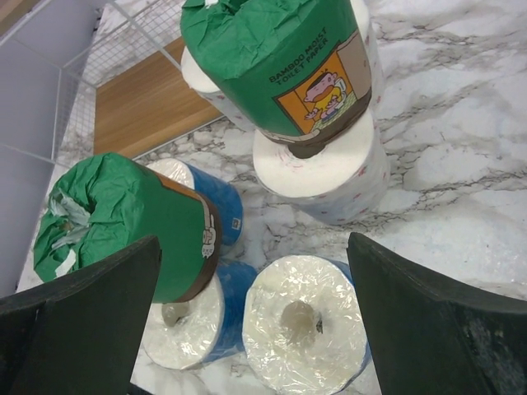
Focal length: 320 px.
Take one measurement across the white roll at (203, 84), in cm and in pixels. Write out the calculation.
Physical size: about 12.0 cm
Opposite edges: (181, 59), (243, 130)
Size in the image = sqrt((243 - 181)^2 + (130 - 59)^2) = 94 px
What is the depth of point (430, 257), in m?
0.319
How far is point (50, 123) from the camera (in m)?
0.709
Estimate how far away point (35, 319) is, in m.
0.068
